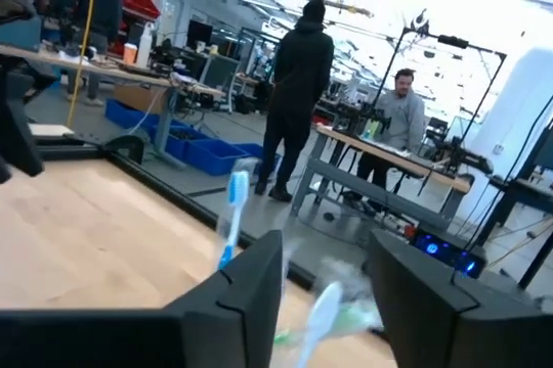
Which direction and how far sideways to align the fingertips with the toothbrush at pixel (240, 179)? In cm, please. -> left: 5.5 centimetres
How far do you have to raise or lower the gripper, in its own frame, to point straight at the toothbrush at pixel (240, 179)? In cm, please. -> down: 3.8 centimetres
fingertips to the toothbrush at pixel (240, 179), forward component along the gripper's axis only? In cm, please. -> 17.0 centimetres
